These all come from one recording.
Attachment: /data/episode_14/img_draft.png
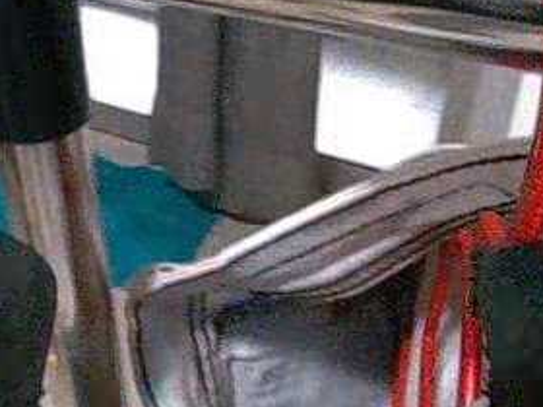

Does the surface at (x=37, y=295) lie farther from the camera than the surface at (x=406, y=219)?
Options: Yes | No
No
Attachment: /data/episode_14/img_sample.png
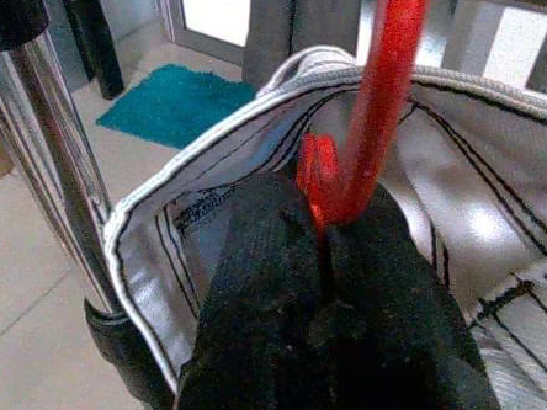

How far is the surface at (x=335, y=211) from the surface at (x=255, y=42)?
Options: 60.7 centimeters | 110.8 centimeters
110.8 centimeters
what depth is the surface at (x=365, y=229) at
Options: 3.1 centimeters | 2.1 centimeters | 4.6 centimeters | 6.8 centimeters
6.8 centimeters
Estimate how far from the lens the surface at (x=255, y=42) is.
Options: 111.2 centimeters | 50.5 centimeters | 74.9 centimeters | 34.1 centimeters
111.2 centimeters
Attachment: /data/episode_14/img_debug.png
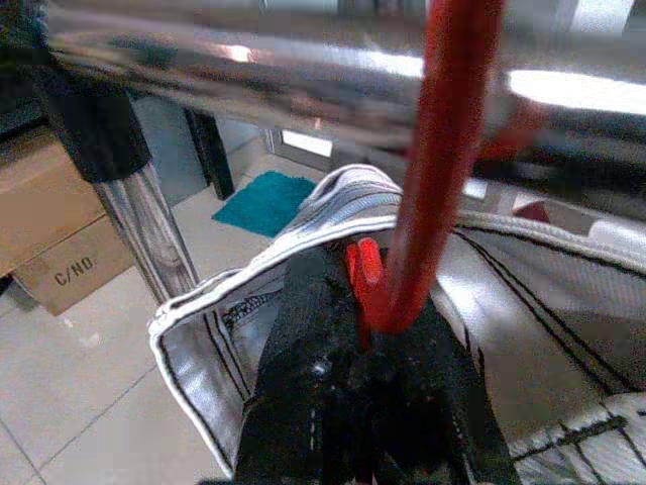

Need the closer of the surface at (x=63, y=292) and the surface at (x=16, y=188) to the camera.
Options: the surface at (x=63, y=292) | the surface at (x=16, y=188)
the surface at (x=16, y=188)
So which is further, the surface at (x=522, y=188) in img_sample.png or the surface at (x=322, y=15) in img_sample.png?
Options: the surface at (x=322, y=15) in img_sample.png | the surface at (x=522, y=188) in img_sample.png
the surface at (x=322, y=15) in img_sample.png
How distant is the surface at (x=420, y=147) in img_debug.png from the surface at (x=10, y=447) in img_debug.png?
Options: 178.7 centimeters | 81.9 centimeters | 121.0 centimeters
121.0 centimeters
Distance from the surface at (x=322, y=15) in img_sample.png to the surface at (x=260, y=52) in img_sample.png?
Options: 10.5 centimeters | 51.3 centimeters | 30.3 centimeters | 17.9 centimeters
17.9 centimeters
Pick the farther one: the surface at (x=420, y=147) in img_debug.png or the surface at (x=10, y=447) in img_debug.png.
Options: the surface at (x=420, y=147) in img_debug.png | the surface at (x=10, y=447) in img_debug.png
the surface at (x=10, y=447) in img_debug.png
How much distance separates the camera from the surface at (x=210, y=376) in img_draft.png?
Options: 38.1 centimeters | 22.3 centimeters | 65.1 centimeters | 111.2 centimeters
22.3 centimeters
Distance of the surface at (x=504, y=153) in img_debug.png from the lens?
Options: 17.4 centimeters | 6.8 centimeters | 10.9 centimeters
6.8 centimeters
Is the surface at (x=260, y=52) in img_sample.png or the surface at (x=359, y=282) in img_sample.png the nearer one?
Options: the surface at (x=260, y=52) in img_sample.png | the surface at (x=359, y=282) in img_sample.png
the surface at (x=359, y=282) in img_sample.png
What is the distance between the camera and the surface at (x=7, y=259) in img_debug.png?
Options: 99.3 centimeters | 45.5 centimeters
99.3 centimeters
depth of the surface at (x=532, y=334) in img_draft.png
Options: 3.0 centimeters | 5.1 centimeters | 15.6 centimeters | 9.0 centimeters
9.0 centimeters
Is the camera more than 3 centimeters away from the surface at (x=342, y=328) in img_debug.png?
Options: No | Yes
Yes
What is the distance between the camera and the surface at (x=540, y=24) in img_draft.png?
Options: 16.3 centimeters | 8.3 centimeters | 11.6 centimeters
11.6 centimeters
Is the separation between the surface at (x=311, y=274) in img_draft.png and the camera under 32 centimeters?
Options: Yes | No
Yes
